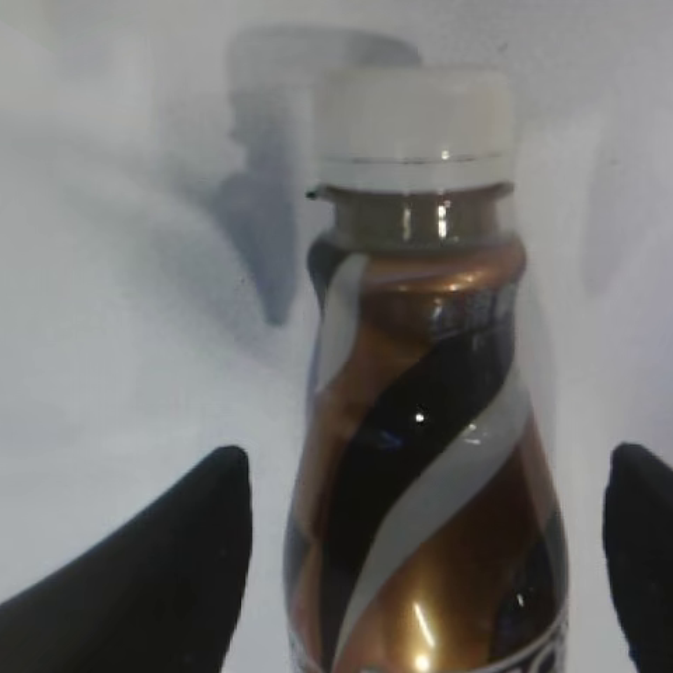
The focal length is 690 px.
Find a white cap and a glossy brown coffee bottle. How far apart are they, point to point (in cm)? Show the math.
White cap: pixel (398, 129), depth ≈ 9.9 cm
Glossy brown coffee bottle: pixel (426, 546), depth ≈ 11.3 cm
Gap across the image ≈ 6.4 cm
Depth gap = 11.3 − 9.9 = 1.4 cm
Straight-line distance = √(gap across the image² + depth gap²) = √(6.4² + 1.4²) = 6.6 cm
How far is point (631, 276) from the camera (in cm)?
15.2
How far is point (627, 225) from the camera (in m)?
0.147
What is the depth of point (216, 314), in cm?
14.7
